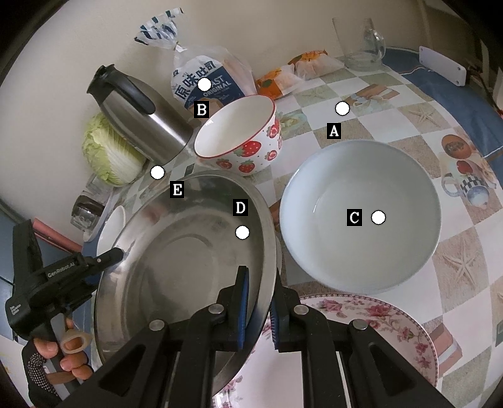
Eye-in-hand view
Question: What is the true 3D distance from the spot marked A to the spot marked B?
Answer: About 22.4 centimetres.

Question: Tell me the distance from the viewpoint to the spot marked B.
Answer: Its depth is about 26.0 centimetres.

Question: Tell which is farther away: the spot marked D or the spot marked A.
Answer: The spot marked A, it's more distant.

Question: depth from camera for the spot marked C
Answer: 13.2 centimetres.

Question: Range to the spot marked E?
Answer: The depth is 39.9 centimetres.

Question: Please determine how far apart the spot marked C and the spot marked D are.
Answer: It comes to 11.3 centimetres.

